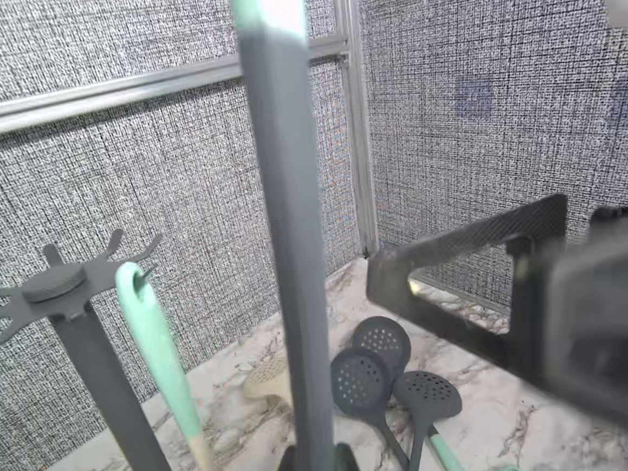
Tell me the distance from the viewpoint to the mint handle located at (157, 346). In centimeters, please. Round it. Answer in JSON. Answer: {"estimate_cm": 18}
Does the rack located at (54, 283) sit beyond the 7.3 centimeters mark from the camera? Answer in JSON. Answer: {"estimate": true}
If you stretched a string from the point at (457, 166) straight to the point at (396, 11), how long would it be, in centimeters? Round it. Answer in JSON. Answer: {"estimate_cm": 29}
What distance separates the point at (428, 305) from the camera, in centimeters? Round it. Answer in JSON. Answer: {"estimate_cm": 13}
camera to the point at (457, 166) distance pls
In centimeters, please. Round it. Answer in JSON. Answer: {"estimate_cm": 72}
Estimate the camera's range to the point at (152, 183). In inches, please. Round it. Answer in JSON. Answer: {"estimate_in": 24}
